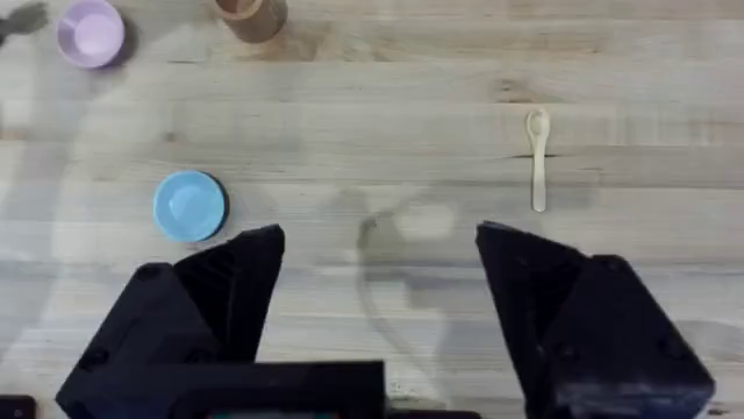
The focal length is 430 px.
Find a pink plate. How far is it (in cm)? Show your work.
Position in the image: (91, 23)
Endpoints: (57, 34), (123, 34)
Size in pixels = 123 - 57 = 66 px
Physical size ≈ 7.6 cm
Depth = focal length * physical size / size in pixels = 430 * 7.6 / 66 = 49.5 cm
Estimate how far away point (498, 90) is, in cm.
46.5
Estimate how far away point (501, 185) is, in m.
0.463
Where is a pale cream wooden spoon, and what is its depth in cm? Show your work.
Position in the image: (538, 118)
Endpoints: (537, 109), (537, 211)
Size in pixels = 211 - 109 = 102 px
Physical size ≈ 11.0 cm
Depth = focal length * physical size / size in pixels = 430 * 11.0 / 102 = 46.4 cm
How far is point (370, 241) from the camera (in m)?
0.467
